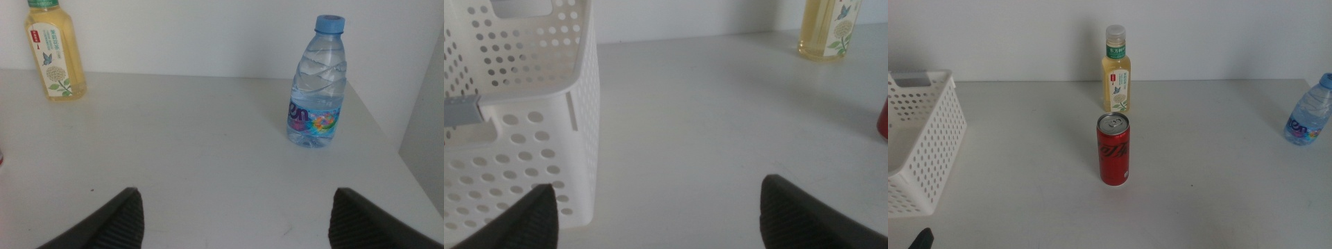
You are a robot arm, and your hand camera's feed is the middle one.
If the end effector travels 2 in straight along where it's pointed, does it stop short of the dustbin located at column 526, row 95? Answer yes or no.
yes

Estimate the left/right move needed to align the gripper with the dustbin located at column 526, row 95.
It's 76 mm left.

